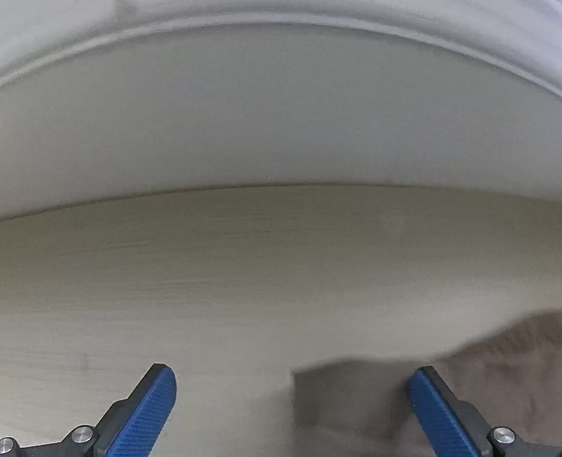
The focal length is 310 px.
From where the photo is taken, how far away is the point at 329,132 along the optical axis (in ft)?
0.540

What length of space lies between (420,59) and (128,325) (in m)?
0.192

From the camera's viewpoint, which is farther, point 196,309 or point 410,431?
point 196,309

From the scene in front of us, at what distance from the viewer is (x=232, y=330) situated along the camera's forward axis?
138 millimetres

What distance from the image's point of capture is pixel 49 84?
11.1 cm

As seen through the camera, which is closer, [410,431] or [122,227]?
[410,431]

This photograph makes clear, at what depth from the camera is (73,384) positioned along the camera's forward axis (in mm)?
115

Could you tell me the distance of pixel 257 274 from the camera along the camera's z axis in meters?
0.155

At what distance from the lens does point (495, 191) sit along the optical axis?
208mm

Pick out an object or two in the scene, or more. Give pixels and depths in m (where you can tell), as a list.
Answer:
- brown pants (516, 396)
- pale wood-grain tabletop (185, 294): 0.147 m

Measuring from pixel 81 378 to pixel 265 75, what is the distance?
0.168 m

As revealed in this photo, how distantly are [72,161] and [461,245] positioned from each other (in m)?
0.241

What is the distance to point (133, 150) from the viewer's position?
15.7 cm

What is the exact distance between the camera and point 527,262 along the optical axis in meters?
0.172

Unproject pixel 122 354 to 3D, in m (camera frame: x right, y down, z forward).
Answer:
(-0.077, 0.057, 0.127)

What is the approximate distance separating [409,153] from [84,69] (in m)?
0.183

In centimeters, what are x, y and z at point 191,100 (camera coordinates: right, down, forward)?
(-4.3, -6.3, 13.9)
